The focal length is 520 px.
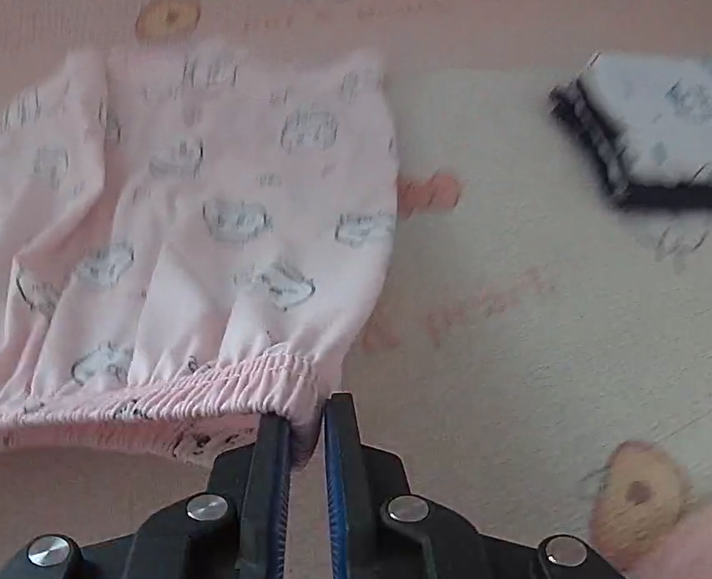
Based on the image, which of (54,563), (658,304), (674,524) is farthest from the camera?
(658,304)

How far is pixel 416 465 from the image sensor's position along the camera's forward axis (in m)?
0.216

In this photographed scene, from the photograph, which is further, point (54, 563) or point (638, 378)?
point (638, 378)

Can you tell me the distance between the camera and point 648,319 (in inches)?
10.30

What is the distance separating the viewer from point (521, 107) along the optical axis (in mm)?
387

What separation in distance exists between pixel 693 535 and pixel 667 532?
14 millimetres

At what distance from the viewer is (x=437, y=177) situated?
0.331m

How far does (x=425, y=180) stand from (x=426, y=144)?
0.133 ft

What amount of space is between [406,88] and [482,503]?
32.2cm

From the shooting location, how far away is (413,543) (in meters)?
0.075

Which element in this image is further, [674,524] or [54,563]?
[674,524]

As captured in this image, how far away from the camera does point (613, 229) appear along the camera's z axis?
30.4cm

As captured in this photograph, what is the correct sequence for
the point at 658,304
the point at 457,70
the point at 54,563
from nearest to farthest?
the point at 54,563, the point at 658,304, the point at 457,70

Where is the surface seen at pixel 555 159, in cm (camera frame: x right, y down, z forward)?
(14.7, -9.4, 34.7)

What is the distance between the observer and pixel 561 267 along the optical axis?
0.283 m

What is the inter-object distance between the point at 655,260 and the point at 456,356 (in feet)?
0.512

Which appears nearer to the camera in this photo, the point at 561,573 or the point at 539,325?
the point at 561,573

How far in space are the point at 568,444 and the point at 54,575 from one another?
0.721 feet

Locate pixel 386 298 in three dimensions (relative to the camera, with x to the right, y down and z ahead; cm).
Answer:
(1.6, 0.5, 27.0)

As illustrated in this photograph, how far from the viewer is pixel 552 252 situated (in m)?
0.291

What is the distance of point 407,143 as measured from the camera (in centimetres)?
35.3

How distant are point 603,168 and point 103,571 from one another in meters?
0.368

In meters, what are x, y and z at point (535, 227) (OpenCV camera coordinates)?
(0.112, -0.038, 0.303)
